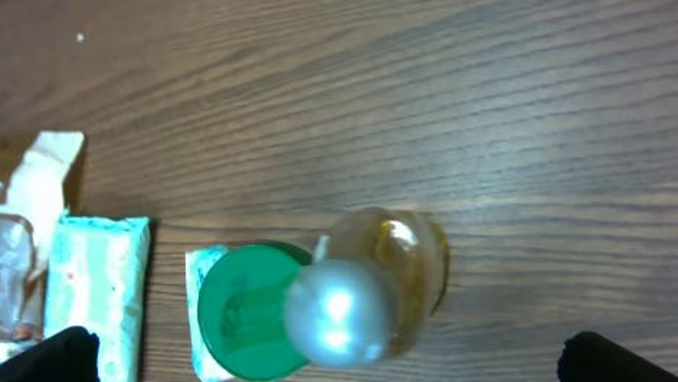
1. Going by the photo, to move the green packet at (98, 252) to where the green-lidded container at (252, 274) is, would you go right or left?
right
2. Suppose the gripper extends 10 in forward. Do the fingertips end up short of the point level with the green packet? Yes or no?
no
